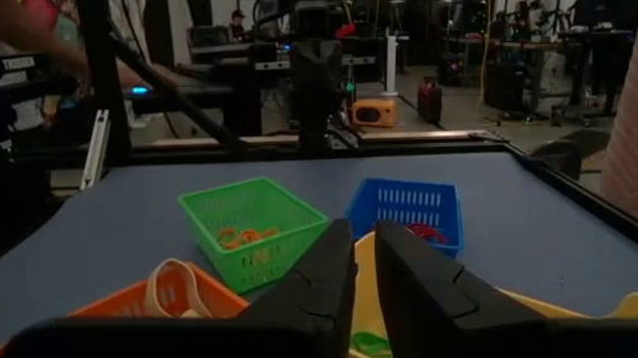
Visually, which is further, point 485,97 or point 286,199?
point 485,97

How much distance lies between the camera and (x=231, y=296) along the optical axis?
29.5 cm

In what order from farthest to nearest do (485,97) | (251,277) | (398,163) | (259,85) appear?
(485,97), (259,85), (398,163), (251,277)

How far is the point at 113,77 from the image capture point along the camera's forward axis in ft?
2.298

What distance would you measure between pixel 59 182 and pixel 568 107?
476.4 cm

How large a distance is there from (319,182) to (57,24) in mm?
3712

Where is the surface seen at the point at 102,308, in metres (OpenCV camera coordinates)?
(-0.156, 0.094, 0.295)

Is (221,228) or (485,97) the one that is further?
(485,97)

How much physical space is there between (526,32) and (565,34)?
555 millimetres

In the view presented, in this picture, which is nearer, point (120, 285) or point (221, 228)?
point (120, 285)

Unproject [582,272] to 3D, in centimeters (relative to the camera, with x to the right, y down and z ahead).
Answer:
(26.8, 9.5, 40.4)

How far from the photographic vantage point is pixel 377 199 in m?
0.506

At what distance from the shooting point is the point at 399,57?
17.785 ft

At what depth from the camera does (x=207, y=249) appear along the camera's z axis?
1.353 ft

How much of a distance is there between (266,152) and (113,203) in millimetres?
271

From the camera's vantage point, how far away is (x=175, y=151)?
0.792 metres

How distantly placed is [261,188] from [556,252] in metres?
0.342

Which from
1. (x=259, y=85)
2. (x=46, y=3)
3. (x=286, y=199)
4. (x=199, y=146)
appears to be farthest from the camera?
(x=46, y=3)

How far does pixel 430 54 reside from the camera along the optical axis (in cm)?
528.6

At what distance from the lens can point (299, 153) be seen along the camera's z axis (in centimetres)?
75.9

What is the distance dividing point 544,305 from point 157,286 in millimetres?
290

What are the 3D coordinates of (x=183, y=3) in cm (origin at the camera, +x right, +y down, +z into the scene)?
(-171.7, -222.6, 503.9)

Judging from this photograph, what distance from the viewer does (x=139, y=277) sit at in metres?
0.419
